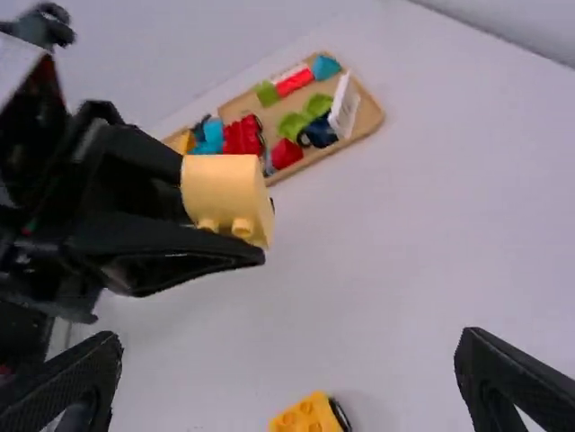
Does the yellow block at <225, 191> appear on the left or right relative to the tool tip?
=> left
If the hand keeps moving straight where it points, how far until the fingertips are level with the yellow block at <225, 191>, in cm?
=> 6.5
